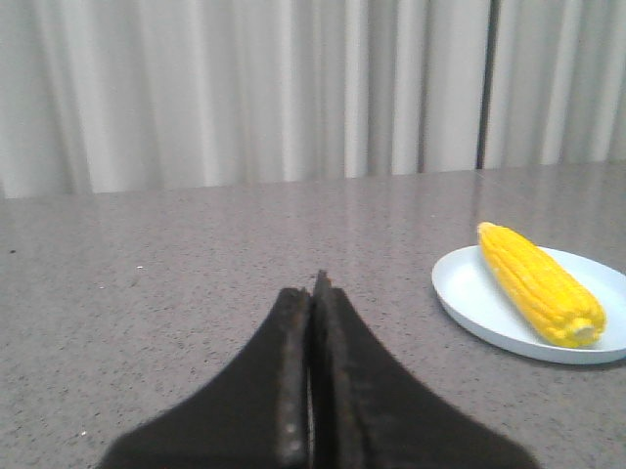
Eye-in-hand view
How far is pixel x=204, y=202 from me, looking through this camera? Approximately 71.8cm
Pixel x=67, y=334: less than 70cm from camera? Yes
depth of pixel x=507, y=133 Approximately 87.3cm
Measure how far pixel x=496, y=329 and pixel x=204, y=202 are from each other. Approximately 46.0cm
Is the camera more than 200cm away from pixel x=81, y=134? No
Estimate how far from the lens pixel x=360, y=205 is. Approximately 69.4cm
